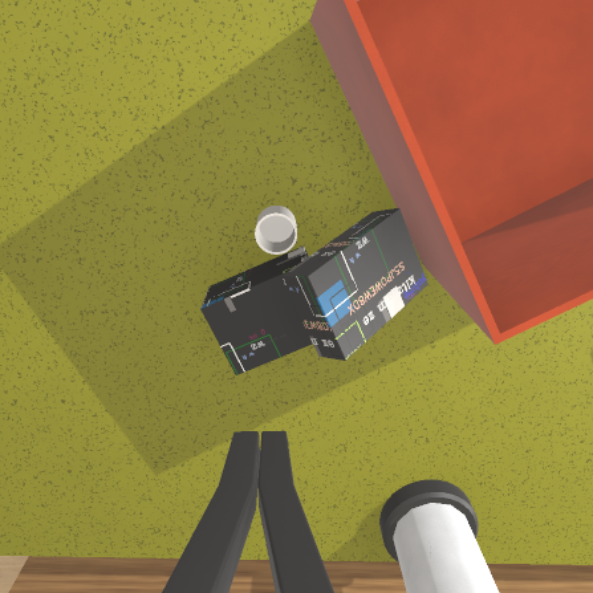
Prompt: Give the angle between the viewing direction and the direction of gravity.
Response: Roughly 20°.

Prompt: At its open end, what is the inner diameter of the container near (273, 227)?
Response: Roughly 2.7 cm.

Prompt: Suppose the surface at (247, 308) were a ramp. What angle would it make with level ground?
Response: Roughly 0°.

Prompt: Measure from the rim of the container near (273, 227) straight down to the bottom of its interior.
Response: Roughly 2.9 cm.

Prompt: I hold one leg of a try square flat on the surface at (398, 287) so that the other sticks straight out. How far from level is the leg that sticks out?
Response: Roughly 50°.

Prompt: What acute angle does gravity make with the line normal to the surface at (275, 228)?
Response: Roughly 0°.

